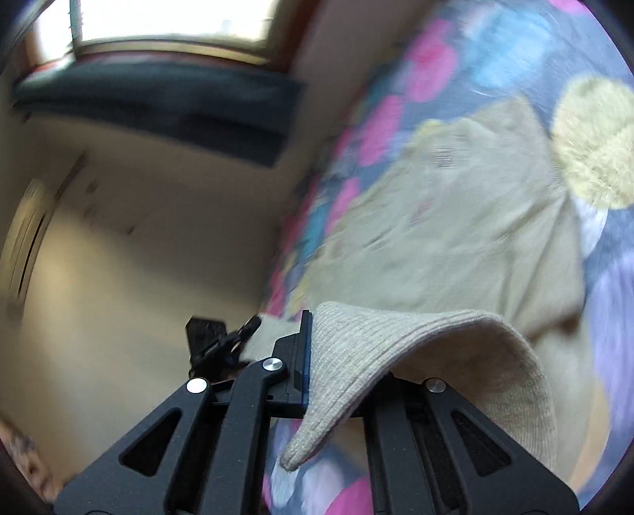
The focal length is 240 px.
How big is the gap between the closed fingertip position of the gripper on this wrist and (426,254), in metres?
0.120

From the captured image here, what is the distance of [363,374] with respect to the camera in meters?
0.062

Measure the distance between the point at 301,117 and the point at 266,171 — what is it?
38.9 centimetres

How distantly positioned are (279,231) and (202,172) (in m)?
0.558

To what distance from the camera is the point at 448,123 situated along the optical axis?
0.203 m

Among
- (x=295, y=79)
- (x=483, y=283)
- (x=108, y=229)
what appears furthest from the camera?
(x=108, y=229)

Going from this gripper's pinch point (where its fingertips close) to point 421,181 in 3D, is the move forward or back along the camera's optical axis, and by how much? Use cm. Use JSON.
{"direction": "forward", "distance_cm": 10.4}

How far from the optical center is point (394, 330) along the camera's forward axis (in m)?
0.073

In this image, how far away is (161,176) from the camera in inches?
51.40

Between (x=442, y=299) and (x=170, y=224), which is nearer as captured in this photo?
(x=442, y=299)

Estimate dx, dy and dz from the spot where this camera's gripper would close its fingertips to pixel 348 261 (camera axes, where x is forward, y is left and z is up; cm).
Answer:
(22.7, -4.6, 2.9)

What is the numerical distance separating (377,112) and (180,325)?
1.332m

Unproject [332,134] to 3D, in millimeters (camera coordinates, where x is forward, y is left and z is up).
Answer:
(754, -53, 411)

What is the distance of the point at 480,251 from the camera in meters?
0.137

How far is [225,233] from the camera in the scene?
4.466 ft

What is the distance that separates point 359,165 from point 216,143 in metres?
0.569

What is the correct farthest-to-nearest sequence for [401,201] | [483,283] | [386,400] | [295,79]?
[295,79]
[401,201]
[483,283]
[386,400]

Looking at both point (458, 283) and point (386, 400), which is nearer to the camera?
point (386, 400)

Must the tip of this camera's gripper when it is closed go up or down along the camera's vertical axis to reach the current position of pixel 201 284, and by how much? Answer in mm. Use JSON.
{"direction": "down", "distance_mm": 120}

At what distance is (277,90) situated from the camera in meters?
0.598

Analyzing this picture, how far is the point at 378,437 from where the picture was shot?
0.048 m

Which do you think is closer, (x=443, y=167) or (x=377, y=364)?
(x=377, y=364)

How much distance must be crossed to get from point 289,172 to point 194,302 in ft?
2.823

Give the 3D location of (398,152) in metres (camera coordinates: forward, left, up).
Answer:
(0.303, -0.113, 0.144)

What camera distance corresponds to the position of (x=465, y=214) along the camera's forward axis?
159 mm

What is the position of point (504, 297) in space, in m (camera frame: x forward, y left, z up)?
(0.108, -0.108, -0.024)

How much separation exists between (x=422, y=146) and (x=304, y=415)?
281mm
